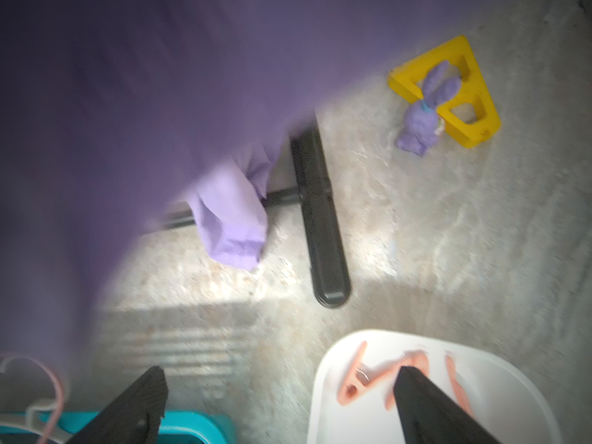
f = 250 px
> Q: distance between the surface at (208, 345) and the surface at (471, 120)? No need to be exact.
around 16 inches
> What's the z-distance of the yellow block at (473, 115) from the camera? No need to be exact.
around 12 inches
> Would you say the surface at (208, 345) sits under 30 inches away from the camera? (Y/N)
Y
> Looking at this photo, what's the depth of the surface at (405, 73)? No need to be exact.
around 13 inches
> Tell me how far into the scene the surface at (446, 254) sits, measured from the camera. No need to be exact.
around 11 inches
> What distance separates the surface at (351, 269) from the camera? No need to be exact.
around 11 inches
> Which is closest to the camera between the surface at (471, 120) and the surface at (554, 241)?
the surface at (554, 241)
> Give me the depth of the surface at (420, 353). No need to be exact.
around 10 inches
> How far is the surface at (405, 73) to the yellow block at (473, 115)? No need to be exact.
around 4 inches
